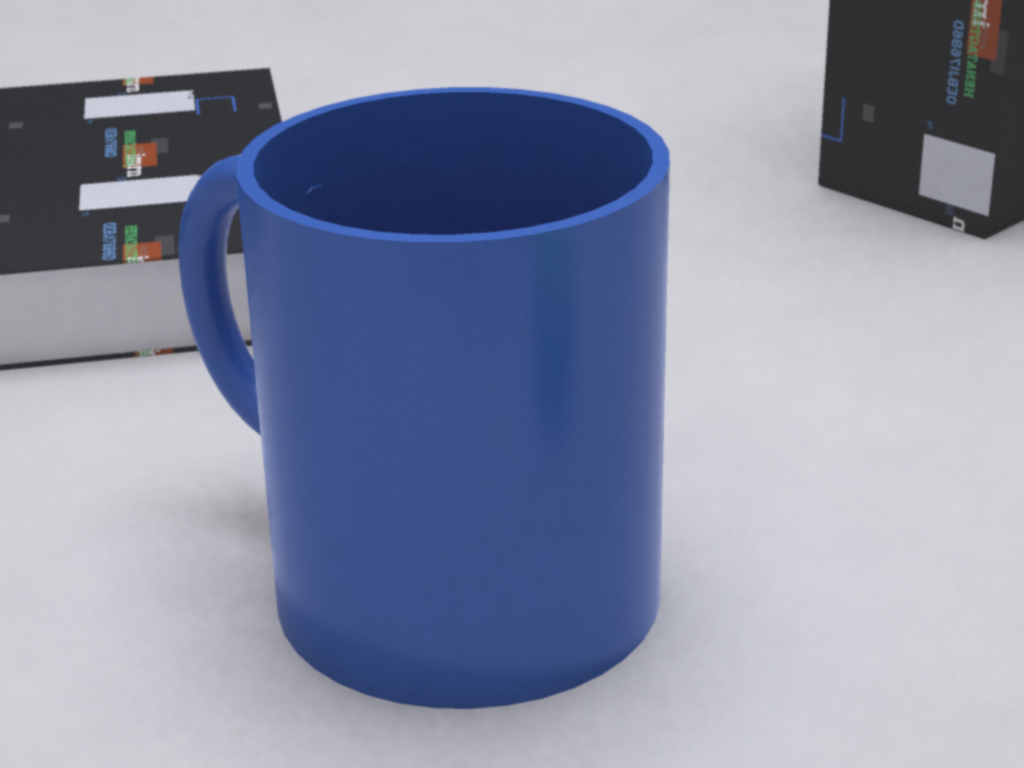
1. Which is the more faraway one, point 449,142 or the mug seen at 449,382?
Point 449,142.
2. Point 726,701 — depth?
33.9 cm.
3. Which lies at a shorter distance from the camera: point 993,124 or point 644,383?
Point 644,383.
